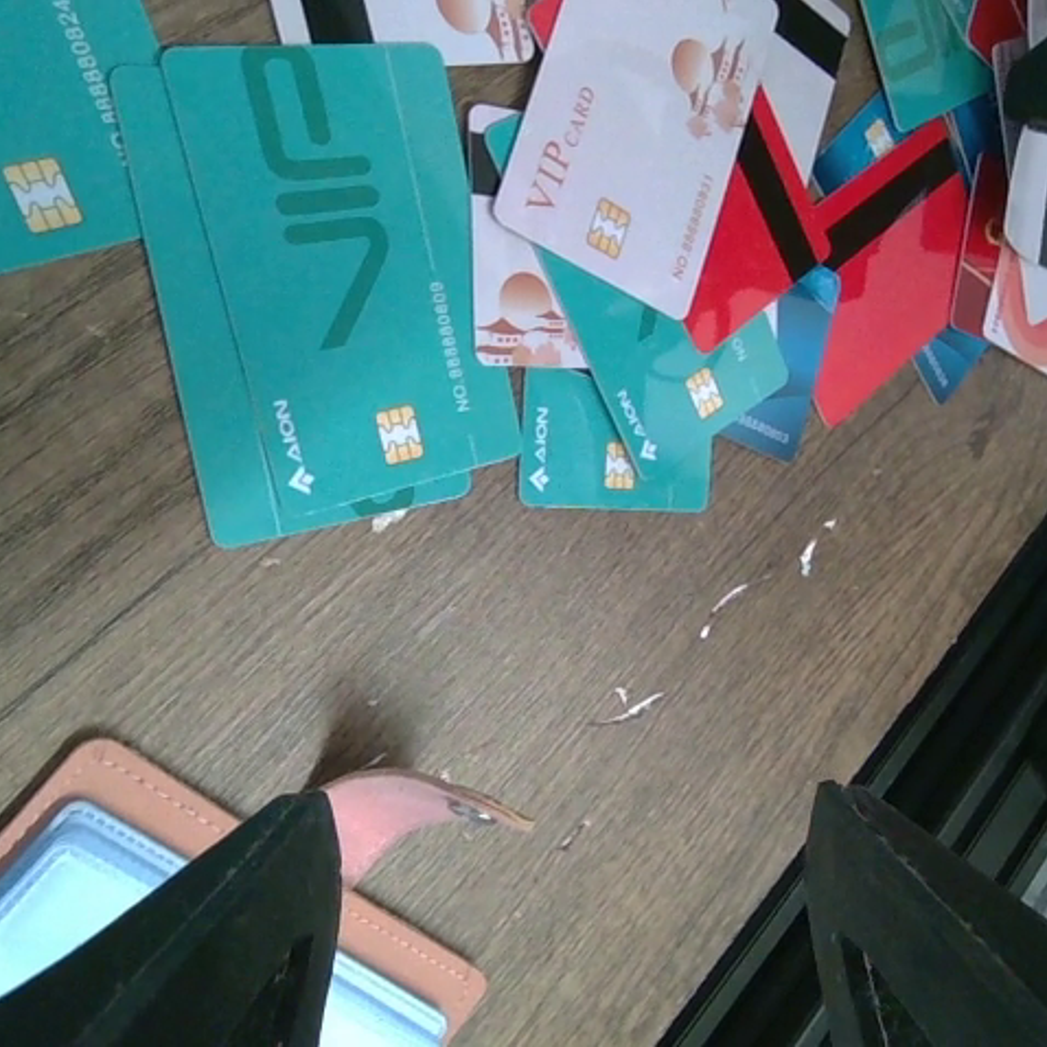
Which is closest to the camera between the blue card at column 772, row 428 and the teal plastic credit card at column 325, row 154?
The teal plastic credit card.
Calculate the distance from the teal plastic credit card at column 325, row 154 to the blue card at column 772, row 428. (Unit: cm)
12.7 centimeters.
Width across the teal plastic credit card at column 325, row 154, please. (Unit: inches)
2.0 inches.
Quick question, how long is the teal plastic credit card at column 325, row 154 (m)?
0.086 meters.
